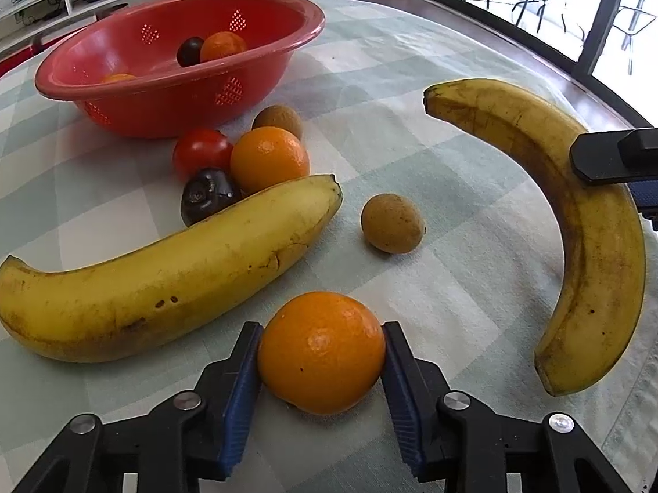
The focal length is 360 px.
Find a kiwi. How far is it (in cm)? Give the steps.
Position in the image: (391, 222)
Edge pixels: (362, 209), (422, 238)
Apparent size = √((422 - 362)² + (238 - 209)²) = 67 px
Actual size ≈ 2.8 cm
Distance = focal length · actual size / apparent size = 360 · 2.8 / 67 = 15.0 cm
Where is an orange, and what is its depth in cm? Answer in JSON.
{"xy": [323, 347], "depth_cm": 9.6}
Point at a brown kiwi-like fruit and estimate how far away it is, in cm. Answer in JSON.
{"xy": [284, 117], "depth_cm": 17.9}
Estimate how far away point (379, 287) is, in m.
0.15
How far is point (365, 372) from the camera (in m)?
0.10
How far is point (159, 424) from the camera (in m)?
0.07
